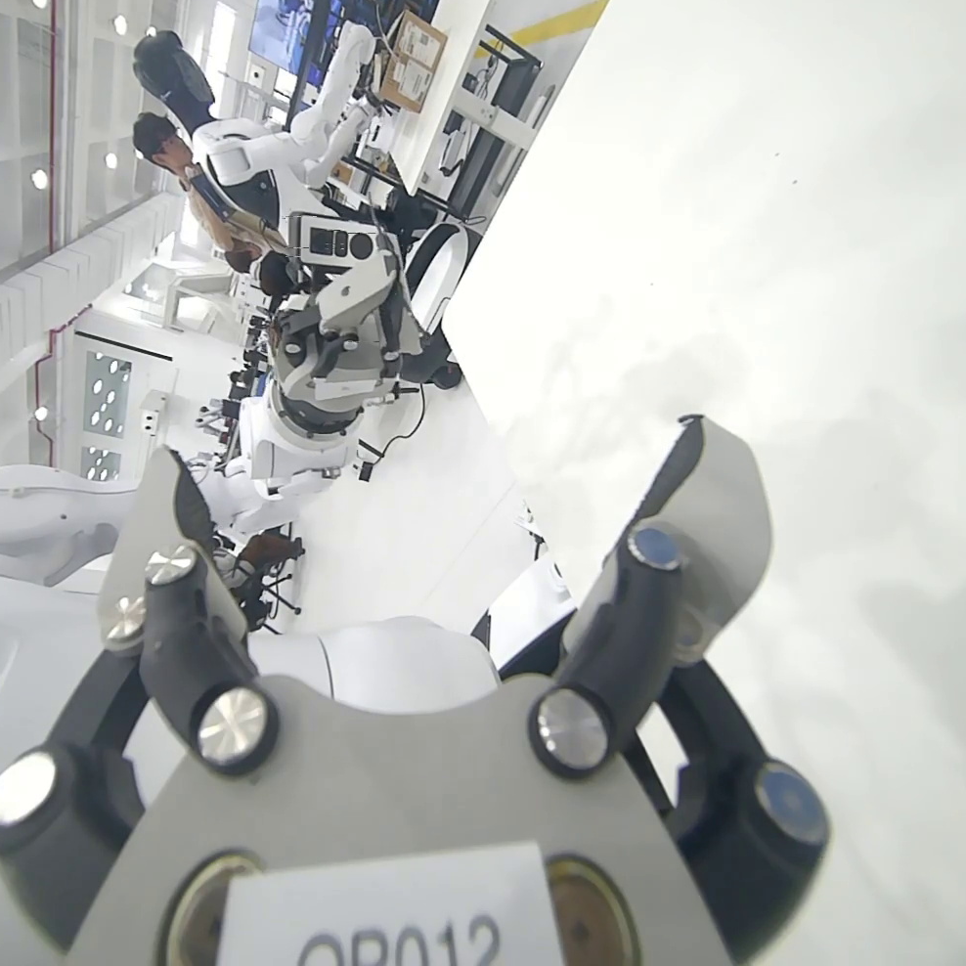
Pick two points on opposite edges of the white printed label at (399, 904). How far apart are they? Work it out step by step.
Actual size ≈ 3.3 cm
Edge pixels: (227, 904), (550, 904)
Apparent size = 550 - 227 = 323 px
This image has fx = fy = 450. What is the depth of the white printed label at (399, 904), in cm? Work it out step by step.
Distance = focal length · actual size / apparent size = 450 · 3.3 / 323 = 4.6 cm
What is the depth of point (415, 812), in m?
0.05
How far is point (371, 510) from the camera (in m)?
2.92
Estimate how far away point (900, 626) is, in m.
0.17
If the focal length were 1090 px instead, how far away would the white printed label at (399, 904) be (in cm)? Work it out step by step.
Distance = focal length · actual size / apparent size = 1090 · 3.3 / 323 = 11.1 cm
